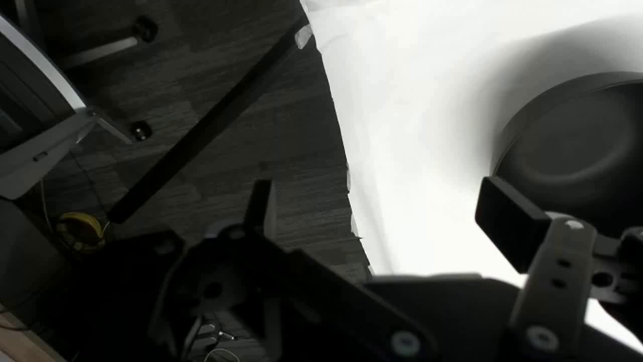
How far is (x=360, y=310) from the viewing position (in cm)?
7.5

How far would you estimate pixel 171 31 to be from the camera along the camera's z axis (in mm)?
1144

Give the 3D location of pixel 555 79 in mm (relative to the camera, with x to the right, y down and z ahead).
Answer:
(190, -85, 303)

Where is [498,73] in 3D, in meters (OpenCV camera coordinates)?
(0.144, -0.091, 0.305)

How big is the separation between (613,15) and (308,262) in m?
0.319

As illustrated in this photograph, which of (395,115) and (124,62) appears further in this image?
(124,62)

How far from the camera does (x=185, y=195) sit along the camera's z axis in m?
1.506

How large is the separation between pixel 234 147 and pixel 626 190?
1.190 meters

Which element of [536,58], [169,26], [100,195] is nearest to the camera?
[536,58]

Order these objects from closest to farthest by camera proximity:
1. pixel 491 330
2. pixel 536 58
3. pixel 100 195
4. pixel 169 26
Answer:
1. pixel 491 330
2. pixel 536 58
3. pixel 169 26
4. pixel 100 195

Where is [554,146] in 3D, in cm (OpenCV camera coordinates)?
(20.9, -3.3, 33.4)

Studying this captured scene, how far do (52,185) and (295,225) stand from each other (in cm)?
104.3

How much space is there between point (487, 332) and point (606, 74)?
0.298 meters

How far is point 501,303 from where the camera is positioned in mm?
86

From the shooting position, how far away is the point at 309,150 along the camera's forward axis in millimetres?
1316

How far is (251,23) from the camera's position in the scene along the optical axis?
109.6 centimetres

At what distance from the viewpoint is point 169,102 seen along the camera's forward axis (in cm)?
127.5

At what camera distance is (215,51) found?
3.794ft

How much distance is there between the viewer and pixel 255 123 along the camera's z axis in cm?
128.8

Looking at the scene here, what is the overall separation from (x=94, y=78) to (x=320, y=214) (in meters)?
0.935

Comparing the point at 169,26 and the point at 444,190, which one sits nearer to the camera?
the point at 444,190

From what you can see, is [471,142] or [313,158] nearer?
[471,142]

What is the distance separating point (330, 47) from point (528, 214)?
0.765ft
